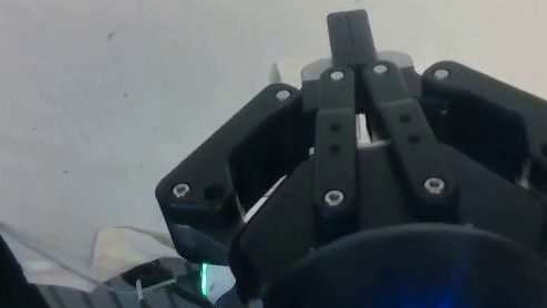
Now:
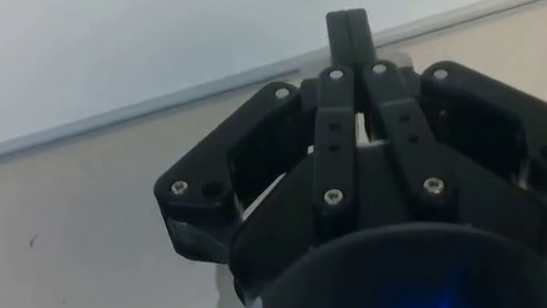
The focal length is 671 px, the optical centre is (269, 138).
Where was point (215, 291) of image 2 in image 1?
hidden
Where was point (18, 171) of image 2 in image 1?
out of view
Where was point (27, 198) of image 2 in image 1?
out of view
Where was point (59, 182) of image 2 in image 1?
out of view
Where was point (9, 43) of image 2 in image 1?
out of view
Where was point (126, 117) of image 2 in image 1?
out of view
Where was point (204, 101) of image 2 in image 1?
out of view
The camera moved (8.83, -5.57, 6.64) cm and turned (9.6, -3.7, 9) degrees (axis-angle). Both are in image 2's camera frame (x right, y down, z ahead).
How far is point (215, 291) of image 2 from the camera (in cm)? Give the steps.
In image 1: hidden, so can't triangulate
Estimated depth ≈ 61.1 cm
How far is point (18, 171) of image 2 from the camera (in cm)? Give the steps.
In image 1: out of view, so can't triangulate
Estimated depth ≈ 51.2 cm
